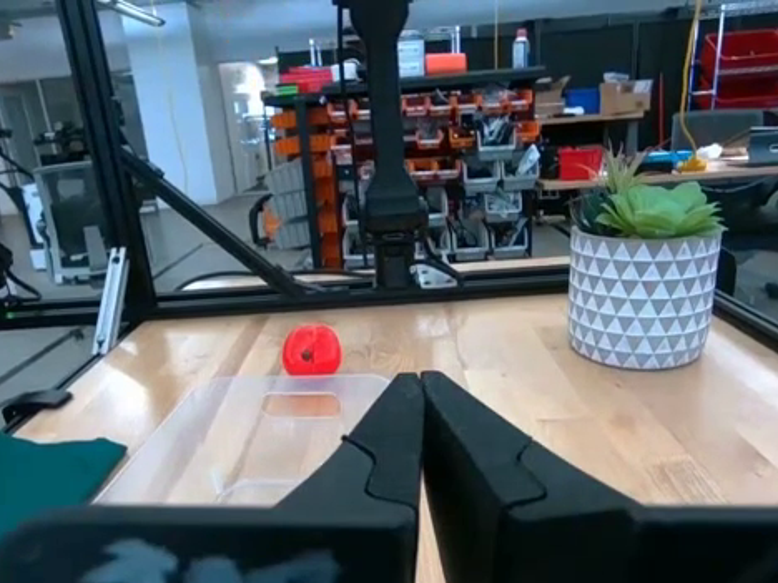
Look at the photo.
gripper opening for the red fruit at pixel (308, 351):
0.06 m
